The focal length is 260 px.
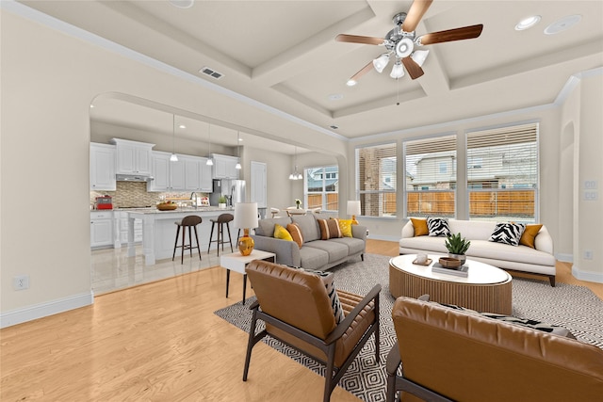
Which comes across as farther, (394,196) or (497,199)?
(394,196)

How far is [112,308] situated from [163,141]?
560cm

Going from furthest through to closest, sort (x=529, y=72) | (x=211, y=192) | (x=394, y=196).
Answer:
(x=211, y=192) → (x=394, y=196) → (x=529, y=72)

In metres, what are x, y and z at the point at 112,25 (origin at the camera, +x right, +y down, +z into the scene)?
(-1.94, -1.80, 2.65)

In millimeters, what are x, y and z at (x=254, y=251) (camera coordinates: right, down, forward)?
(-593, 647, 3285)

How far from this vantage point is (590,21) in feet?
9.07

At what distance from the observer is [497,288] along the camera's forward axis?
96.2 inches

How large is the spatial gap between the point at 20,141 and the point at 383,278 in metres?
4.40

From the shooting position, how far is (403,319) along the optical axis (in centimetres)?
91

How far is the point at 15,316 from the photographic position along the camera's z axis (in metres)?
2.43

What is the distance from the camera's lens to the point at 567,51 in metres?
3.30

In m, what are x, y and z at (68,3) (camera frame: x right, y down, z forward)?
(-2.14, -1.82, 2.37)

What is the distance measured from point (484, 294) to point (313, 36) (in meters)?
3.25

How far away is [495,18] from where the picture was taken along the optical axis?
107 inches

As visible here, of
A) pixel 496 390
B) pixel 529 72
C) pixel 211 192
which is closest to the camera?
pixel 496 390

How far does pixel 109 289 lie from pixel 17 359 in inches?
55.6

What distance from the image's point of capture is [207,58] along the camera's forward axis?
3227 mm

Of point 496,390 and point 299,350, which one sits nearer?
point 496,390

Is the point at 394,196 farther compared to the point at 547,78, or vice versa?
the point at 394,196

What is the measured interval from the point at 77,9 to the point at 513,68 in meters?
5.29

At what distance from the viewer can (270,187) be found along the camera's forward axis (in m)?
9.71

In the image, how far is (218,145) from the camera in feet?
28.0

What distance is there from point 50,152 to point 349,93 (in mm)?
4253
